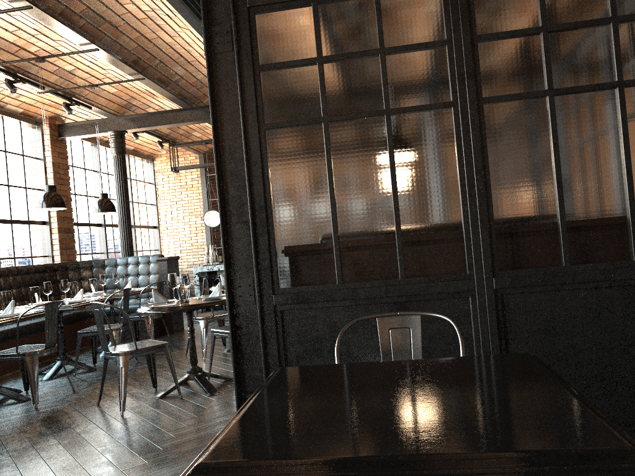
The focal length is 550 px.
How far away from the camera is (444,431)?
1090 millimetres

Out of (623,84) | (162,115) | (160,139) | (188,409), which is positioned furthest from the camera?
(160,139)

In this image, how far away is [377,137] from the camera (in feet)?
8.92

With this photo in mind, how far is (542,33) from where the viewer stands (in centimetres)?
260

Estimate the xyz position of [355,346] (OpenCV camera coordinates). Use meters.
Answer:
(0.19, 0.54, 2.74)

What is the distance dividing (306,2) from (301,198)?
3.23 feet

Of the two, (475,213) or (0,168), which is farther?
(0,168)

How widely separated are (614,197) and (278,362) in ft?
5.89

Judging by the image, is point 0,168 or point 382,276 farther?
point 0,168

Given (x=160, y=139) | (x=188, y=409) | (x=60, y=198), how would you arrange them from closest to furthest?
(x=188, y=409)
(x=60, y=198)
(x=160, y=139)

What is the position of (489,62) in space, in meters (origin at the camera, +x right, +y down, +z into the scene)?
(0.83, -0.84, 2.65)

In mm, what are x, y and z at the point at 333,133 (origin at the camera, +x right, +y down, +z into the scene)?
(82, -523, 2751)

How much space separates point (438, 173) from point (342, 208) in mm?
499

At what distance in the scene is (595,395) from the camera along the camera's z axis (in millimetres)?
2581

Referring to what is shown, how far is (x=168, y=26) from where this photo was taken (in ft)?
19.8

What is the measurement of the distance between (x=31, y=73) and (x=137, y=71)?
126 cm

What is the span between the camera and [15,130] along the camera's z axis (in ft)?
27.5

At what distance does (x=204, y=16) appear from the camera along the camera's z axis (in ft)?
9.24

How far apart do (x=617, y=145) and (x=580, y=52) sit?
471 mm

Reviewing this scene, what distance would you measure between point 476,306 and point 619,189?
854mm

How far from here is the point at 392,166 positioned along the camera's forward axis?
270cm

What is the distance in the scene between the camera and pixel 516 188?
8.63ft

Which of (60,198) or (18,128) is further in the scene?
(18,128)
